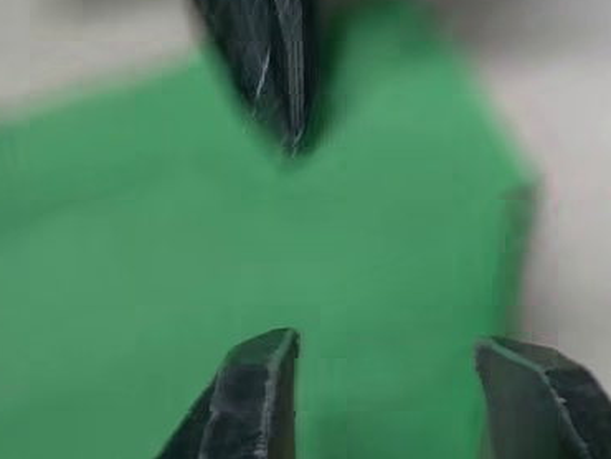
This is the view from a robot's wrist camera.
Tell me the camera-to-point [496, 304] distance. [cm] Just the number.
14.0
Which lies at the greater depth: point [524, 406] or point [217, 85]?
point [217, 85]
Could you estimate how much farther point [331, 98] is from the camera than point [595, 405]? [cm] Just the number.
9.8
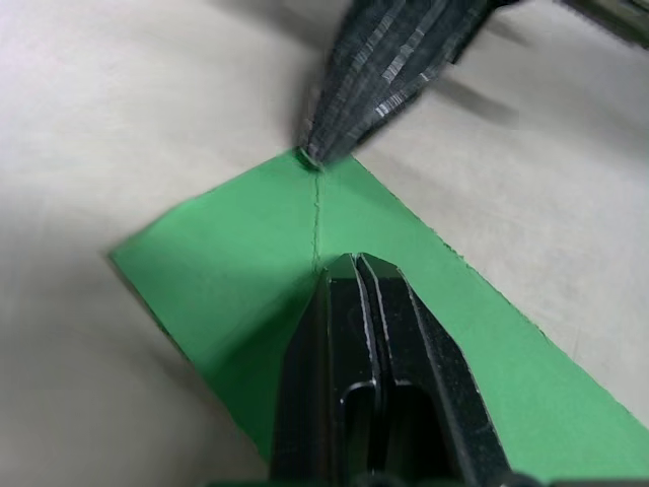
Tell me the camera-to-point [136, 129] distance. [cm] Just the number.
11.4
